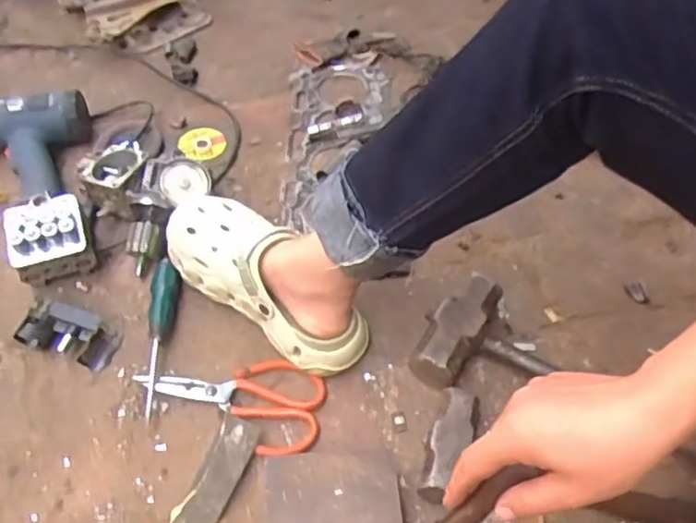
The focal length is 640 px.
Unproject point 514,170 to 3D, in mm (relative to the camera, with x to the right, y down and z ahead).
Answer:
(122, -67, 471)

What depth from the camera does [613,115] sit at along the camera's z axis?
393mm

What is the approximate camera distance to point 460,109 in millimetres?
457

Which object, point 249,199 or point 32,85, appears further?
point 32,85

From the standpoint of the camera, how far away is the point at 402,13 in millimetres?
1027

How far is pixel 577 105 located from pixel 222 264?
1.325 feet

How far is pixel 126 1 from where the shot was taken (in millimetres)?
903

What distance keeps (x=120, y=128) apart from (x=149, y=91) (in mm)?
74

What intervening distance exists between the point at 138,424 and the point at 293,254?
231mm

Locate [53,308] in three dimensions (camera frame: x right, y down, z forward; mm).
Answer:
(-307, 49, 670)

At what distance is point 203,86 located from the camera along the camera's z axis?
2.943 feet

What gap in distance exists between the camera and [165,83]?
0.882 metres

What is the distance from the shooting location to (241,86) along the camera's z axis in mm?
908

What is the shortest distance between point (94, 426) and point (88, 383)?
48 millimetres

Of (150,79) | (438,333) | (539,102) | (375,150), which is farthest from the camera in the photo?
(150,79)

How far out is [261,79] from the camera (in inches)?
36.40

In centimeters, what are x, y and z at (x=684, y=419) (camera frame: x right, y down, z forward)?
(18.2, 8.6, 34.8)

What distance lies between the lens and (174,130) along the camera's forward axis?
0.863 meters

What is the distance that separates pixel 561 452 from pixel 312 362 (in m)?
0.334

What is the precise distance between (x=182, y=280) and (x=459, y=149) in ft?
1.231

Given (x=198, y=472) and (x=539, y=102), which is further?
(x=198, y=472)

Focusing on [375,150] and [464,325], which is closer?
[375,150]

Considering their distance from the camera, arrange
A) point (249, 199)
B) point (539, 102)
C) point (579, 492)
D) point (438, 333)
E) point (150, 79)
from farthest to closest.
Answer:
point (150, 79)
point (249, 199)
point (438, 333)
point (539, 102)
point (579, 492)
